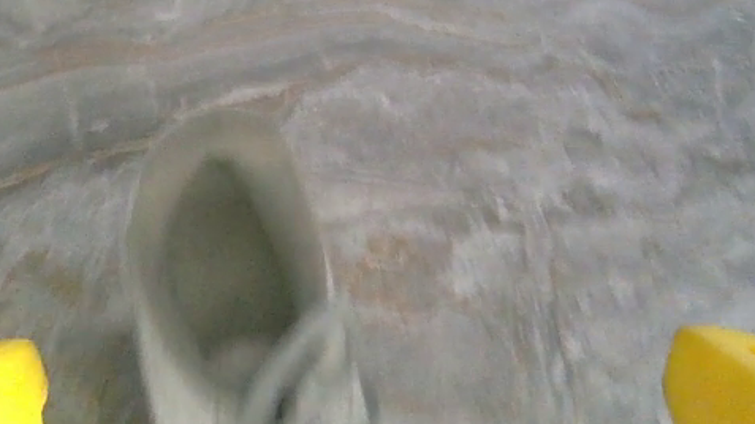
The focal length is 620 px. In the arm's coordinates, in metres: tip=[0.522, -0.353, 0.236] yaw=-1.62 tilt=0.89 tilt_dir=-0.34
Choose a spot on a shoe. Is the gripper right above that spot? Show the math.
Shoe: at (260, 405)
Going straight down, the gripper lands at: (193, 382)
Error right in the image ≈ 0.010 m
Error up in the image ≈ -0.007 m
Image right, in the arm's axes = (cos(yaw), sin(yaw)) = (cos(-1.62), sin(-1.62)) = (-0.049, -0.999)
Image up, in the arm's axes = (-sin(yaw), cos(yaw)) = (0.999, -0.049)
Move = error right * image right + error up * image up = 0.010 * (-0.049, -0.999) + (-0.007) * (0.999, -0.049) = (-0.007, -0.010) m
Target = tip + move = (0.522, -0.353) + (-0.007, -0.010) = (0.515, -0.363) m
Length of the move = sqrt((-0.007)^2 + (-0.010)^2) = 0.012 m
Lined up (within 0.02 m)? 0.012 < 0.02, so yes
